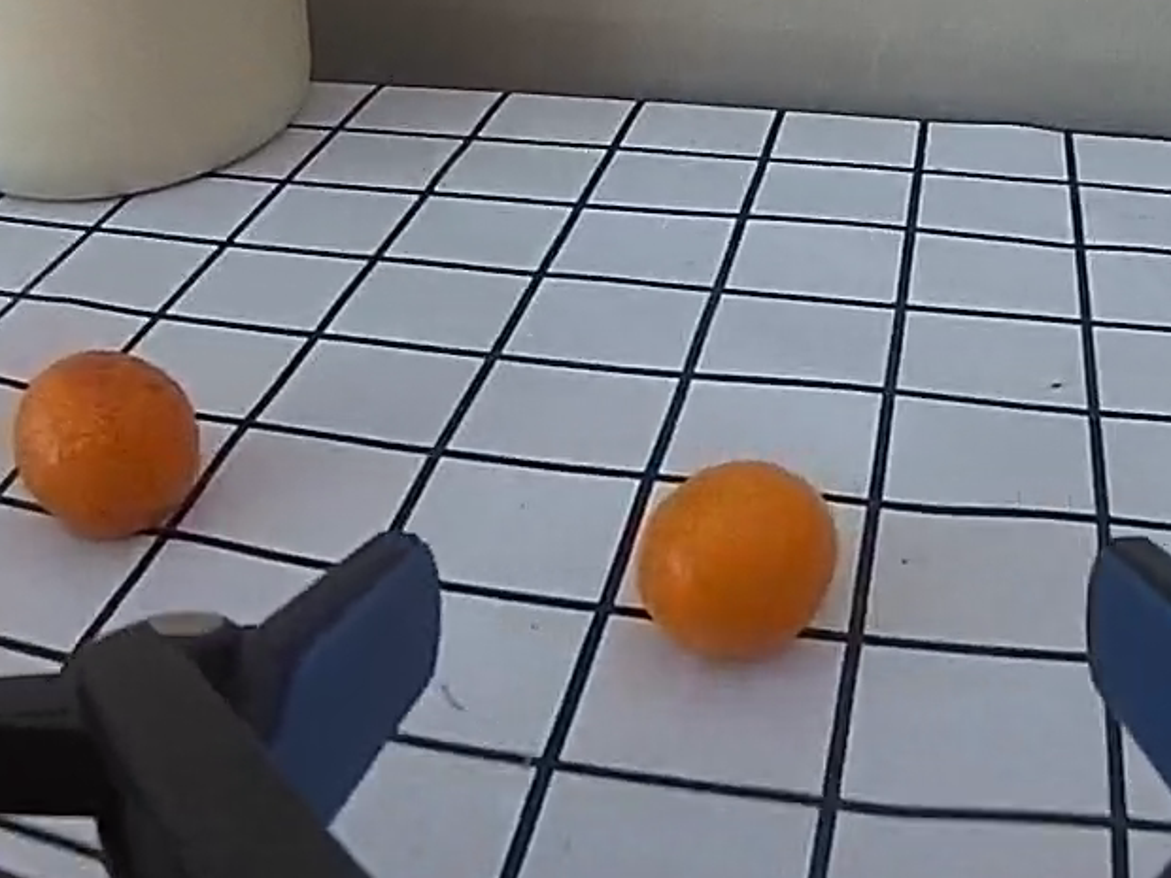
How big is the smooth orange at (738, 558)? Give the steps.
Real size: about 3.4 cm
Opposite edges: (668, 629), (810, 488)
Size in the image = sqrt((810 - 668)^2 + (629 - 488)^2) = 200 px
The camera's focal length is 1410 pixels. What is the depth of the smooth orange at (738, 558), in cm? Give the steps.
Distance = focal length * real size / size in the image = 1410 * 3.4 / 200 = 24.0 cm
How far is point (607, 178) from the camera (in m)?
0.415
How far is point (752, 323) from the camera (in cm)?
34.6
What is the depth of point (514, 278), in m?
0.365
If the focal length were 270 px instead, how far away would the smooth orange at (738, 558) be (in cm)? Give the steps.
Distance = focal length * real size / size in the image = 270 * 3.4 / 200 = 4.6 cm
